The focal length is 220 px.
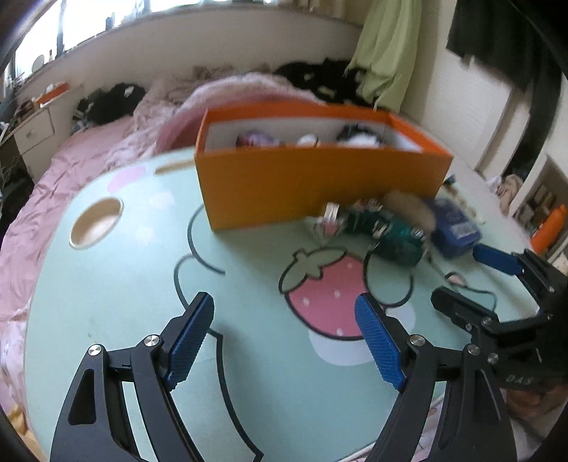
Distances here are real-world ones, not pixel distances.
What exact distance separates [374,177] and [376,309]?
110mm

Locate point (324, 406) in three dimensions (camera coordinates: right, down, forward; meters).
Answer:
(0.023, 0.091, 0.092)

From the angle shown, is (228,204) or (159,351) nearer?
(159,351)

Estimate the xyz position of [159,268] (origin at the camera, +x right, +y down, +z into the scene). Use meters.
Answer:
(-0.092, 0.021, 0.143)

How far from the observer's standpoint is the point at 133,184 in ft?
0.69

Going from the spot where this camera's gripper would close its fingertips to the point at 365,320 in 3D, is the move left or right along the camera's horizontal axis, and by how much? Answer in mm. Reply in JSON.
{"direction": "right", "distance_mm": 42}

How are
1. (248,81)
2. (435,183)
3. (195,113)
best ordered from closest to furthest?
(435,183) < (195,113) < (248,81)

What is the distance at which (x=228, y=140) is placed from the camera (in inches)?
8.74

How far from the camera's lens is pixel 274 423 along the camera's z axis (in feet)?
0.28

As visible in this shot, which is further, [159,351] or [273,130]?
[273,130]

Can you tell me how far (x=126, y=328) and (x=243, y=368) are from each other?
8.3 centimetres

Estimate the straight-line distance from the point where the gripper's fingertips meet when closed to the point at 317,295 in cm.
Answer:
2.4

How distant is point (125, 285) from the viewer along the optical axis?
12.9cm

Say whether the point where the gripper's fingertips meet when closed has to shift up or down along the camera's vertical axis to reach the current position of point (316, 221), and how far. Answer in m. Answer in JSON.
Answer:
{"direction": "up", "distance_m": 0.049}

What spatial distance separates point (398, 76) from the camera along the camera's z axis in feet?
2.27

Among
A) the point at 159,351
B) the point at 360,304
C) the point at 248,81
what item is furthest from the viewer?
the point at 248,81

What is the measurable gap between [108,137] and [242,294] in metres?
1.01

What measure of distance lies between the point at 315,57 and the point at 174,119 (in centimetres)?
124.2

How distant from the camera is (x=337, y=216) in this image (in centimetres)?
15.7

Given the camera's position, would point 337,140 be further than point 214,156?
Yes

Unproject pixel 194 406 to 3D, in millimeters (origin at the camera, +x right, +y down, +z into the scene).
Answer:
(-48, 91, 85)

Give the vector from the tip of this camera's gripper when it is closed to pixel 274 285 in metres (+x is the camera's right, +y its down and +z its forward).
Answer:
(-0.005, -0.005, 0.011)

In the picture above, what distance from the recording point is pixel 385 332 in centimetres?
7.6

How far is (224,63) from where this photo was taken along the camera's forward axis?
3.029 ft

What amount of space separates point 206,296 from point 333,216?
10.4 cm

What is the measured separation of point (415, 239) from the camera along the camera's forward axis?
137mm

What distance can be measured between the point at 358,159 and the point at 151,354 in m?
0.16
